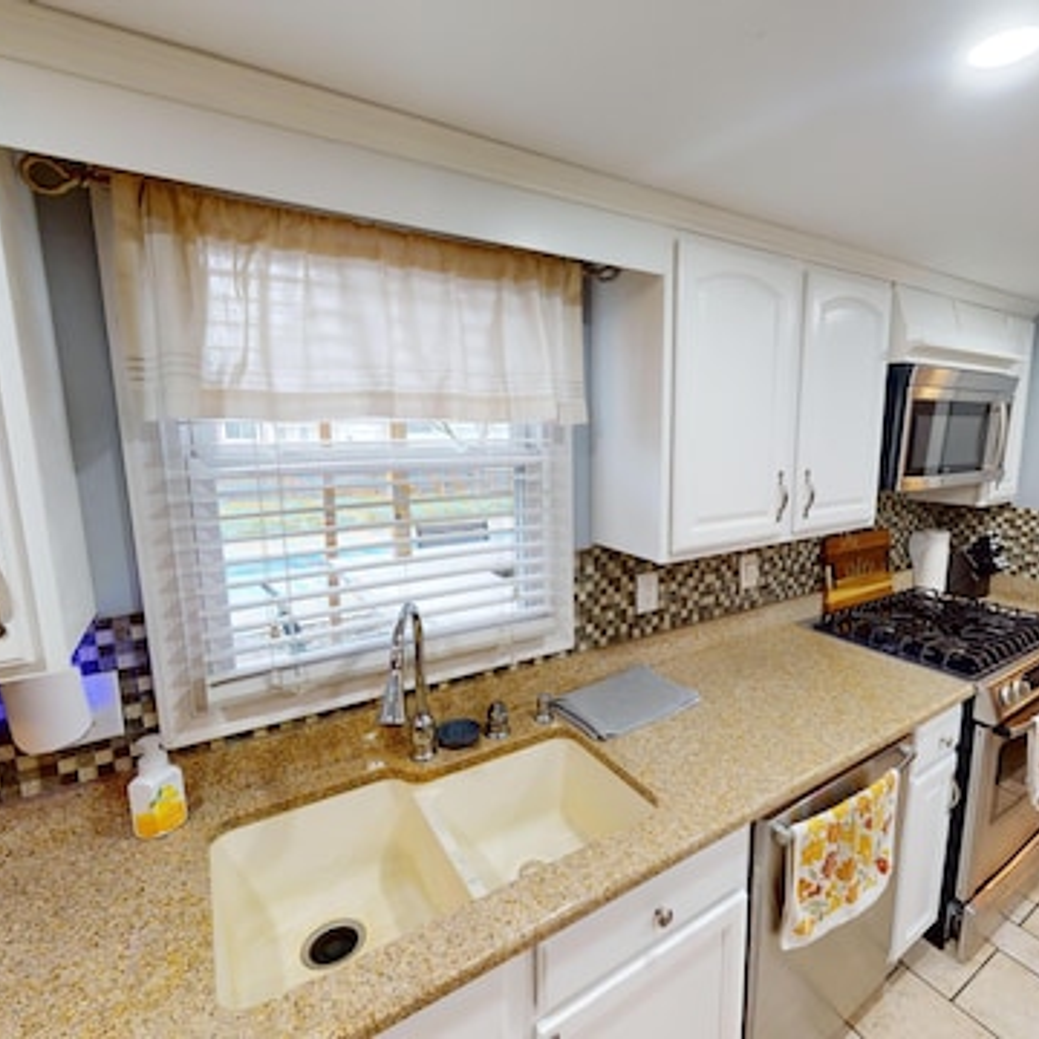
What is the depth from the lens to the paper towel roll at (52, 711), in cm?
101.1
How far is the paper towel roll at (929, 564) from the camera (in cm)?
249.0
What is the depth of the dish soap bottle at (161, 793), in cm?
106.5
